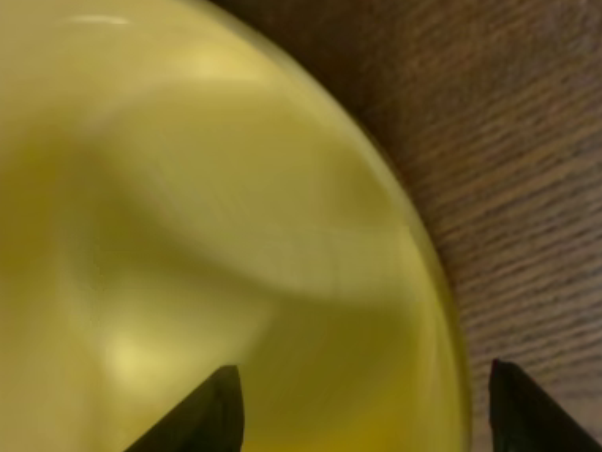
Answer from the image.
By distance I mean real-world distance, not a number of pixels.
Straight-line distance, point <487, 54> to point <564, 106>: 1.7cm.
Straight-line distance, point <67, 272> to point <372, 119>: 8.7cm.
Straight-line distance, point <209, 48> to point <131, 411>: 9.6cm.
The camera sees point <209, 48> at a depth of 10.1cm.
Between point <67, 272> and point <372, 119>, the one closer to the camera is point <372, 119>.
